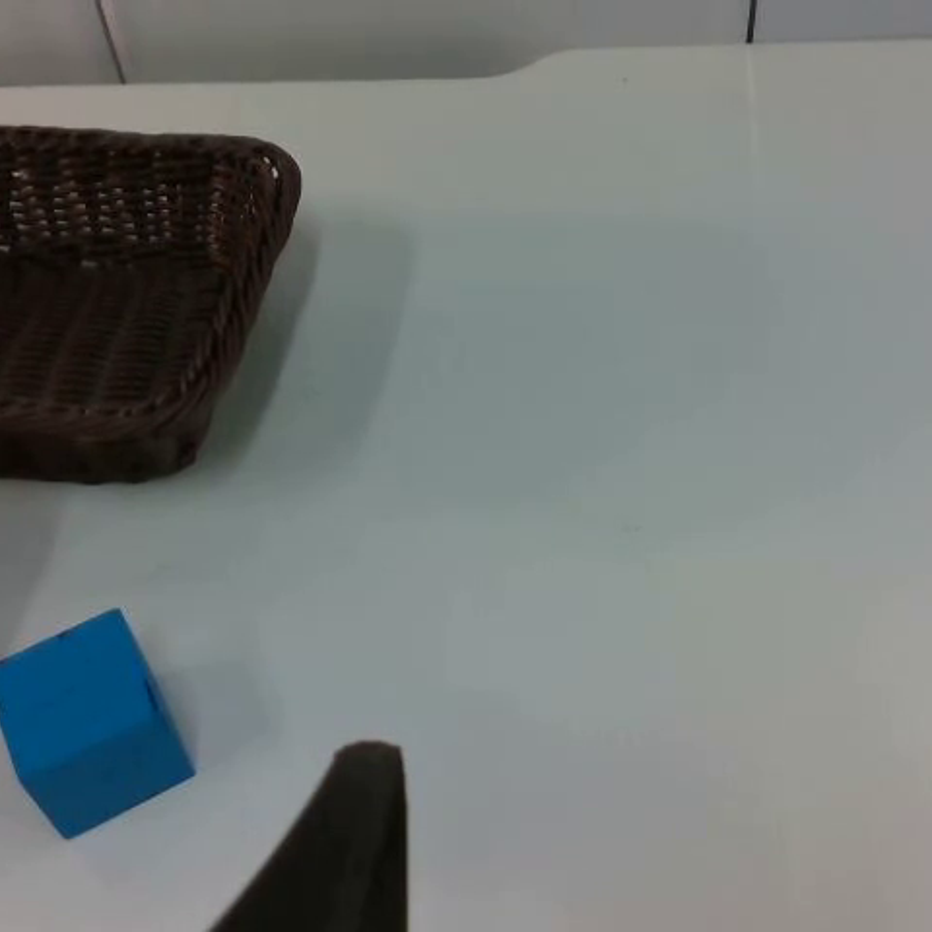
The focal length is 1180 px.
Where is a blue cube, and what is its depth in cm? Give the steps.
Pixel: (86, 721)
Edge pixels: (45, 639), (124, 810)
Apparent size = √((124 − 45)² + (810 − 639)²) = 188 px
Real size ≈ 6.6 cm
Distance = focal length × real size / apparent size = 1180 × 6.6 / 188 = 41.4 cm
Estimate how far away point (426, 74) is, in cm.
74.4
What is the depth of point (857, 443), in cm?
50.5
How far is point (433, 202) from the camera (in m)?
0.636
